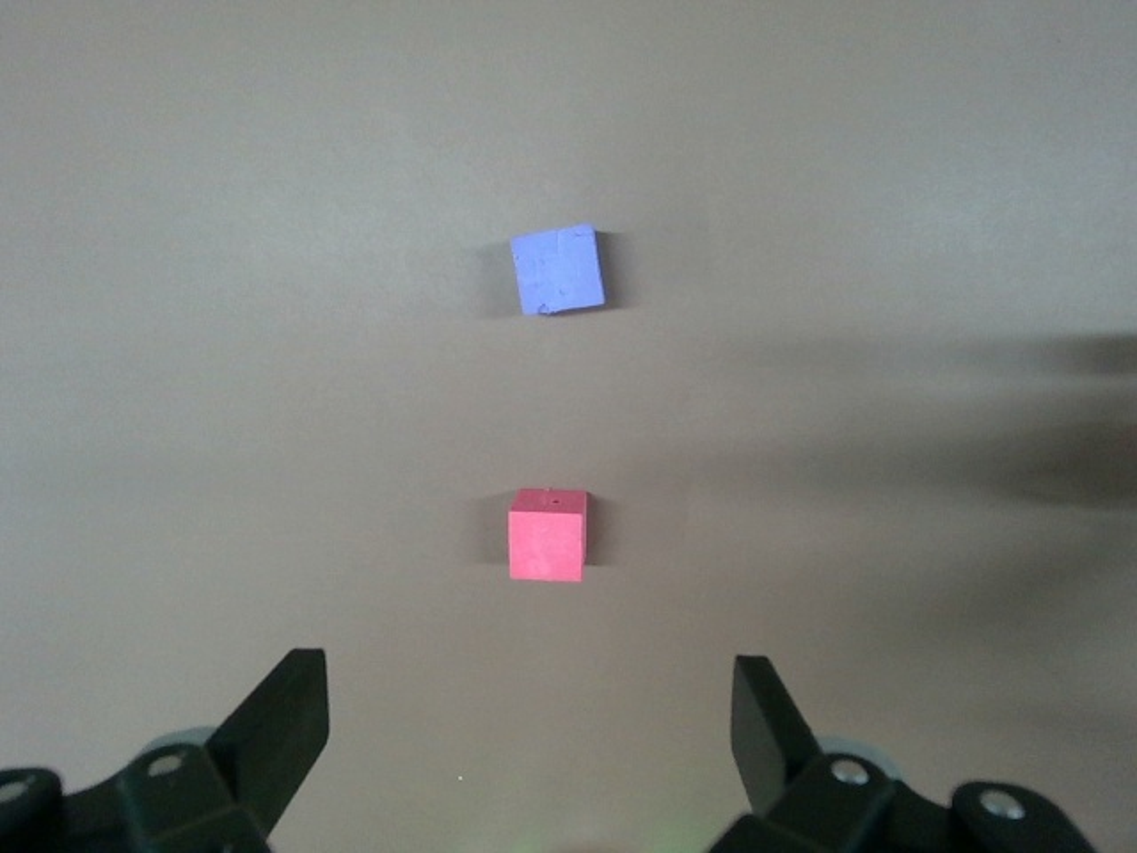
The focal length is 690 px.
How wide do my fingers need to spread to hold the pinkish-red block at [546, 516]? 6.4 cm.
Planning a pinch grasp: is the purple-blue block at [558, 262] narrower than the 13 cm finger gap? Yes or no? Yes.
Along the viewing direction, how far away is the pinkish-red block at [546, 516]? 55.5 cm.
